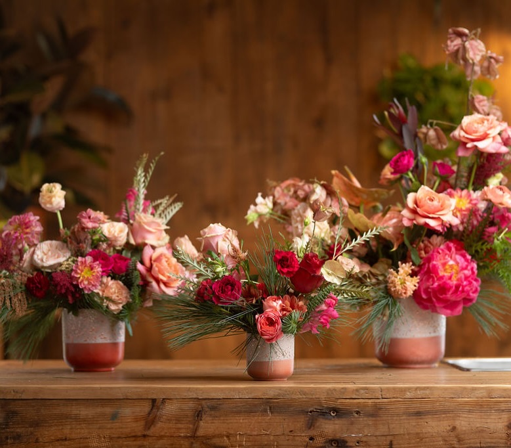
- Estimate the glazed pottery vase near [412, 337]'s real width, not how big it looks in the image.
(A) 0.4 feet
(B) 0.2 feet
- A
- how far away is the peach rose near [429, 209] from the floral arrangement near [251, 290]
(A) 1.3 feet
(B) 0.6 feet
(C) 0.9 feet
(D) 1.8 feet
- A
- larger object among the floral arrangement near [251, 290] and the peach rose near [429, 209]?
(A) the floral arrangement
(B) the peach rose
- A
